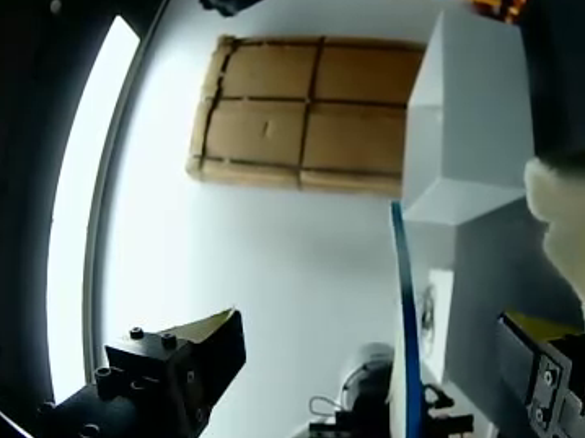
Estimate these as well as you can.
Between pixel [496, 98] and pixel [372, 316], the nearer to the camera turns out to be pixel [496, 98].
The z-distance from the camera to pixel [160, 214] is six feet.
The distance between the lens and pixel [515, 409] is one foot.
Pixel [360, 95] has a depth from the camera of five feet.
